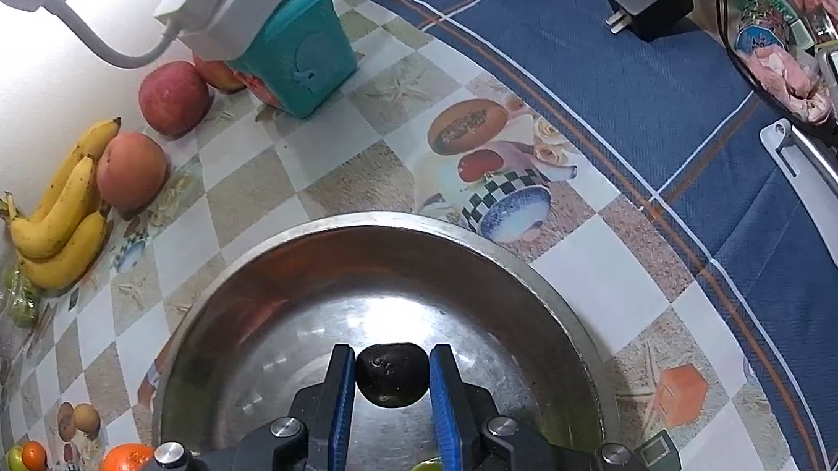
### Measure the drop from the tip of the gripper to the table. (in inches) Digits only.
2

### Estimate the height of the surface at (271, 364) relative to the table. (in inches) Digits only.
0

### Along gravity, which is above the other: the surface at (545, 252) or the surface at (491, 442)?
surface at (491, 442)

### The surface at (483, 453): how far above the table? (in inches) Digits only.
4

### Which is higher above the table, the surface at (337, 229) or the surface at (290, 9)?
surface at (290, 9)

